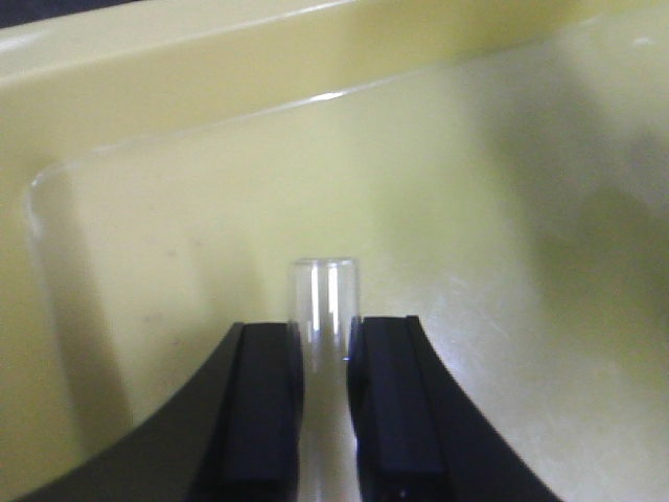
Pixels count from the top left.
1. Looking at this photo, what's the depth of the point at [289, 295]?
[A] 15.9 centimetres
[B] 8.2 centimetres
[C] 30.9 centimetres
[A] 15.9 centimetres
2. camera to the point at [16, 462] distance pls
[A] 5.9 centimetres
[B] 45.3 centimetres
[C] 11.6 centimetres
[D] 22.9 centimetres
[C] 11.6 centimetres
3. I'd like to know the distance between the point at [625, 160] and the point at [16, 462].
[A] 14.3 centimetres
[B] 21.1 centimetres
[B] 21.1 centimetres
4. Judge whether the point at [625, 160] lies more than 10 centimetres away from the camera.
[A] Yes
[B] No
[A] Yes
